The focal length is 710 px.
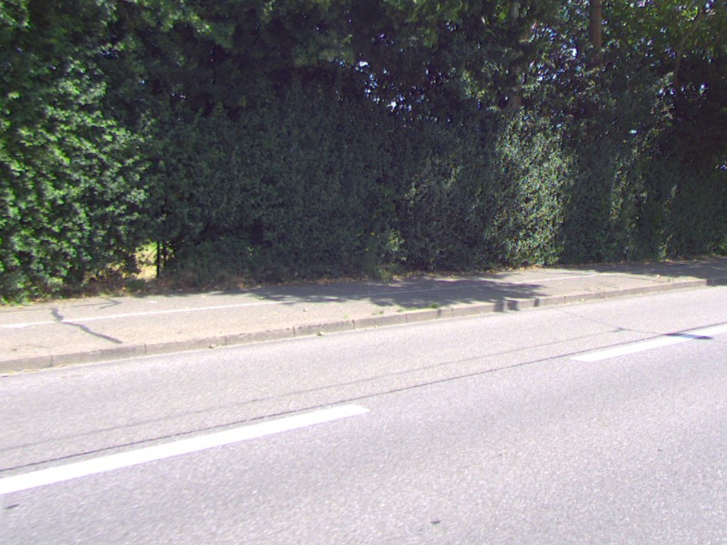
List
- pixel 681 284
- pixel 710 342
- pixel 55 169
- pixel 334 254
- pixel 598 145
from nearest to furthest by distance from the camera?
pixel 710 342
pixel 55 169
pixel 334 254
pixel 681 284
pixel 598 145

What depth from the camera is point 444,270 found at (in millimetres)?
16058

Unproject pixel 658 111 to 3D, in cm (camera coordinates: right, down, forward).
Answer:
(838, -438, 1964)

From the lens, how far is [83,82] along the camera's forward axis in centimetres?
1101

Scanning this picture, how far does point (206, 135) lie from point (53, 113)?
2560 mm

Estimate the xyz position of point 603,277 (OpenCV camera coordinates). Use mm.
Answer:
(5347, 112, 15670)

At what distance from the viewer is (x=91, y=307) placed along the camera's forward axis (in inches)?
395

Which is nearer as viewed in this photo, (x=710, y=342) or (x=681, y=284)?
(x=710, y=342)

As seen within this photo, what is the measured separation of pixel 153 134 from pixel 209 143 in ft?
3.52

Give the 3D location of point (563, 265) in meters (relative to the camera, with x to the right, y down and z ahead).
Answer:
(5.23, -0.19, 18.42)

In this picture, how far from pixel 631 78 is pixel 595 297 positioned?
8.82 metres

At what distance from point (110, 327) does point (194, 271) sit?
3.74 meters

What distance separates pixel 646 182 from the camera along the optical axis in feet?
69.9

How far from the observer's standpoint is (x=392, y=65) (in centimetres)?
1471

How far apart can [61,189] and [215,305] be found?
2.83 m

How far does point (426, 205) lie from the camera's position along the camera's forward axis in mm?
15356

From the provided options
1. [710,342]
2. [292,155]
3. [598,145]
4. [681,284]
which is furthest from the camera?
[598,145]

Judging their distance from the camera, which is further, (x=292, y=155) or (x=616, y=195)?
(x=616, y=195)

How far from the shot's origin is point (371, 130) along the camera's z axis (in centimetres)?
1461

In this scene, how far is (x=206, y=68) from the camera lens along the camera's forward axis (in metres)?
12.1

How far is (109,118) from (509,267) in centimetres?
1012

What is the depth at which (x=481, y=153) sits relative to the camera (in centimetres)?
1663

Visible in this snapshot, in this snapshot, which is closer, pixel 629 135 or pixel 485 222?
pixel 485 222
